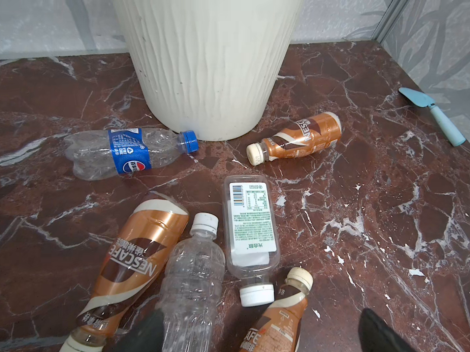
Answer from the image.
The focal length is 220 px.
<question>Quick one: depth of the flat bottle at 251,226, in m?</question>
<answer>Roughly 0.285 meters from the viewpoint.</answer>
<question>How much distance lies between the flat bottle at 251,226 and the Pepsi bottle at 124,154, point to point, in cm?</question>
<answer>Close to 18.1 centimeters.</answer>
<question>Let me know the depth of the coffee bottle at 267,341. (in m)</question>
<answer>0.221 meters from the camera.</answer>
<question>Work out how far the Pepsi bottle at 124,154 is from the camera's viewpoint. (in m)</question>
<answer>Its depth is about 0.280 meters.</answer>
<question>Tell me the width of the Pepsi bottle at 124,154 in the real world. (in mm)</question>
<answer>Close to 56 millimeters.</answer>
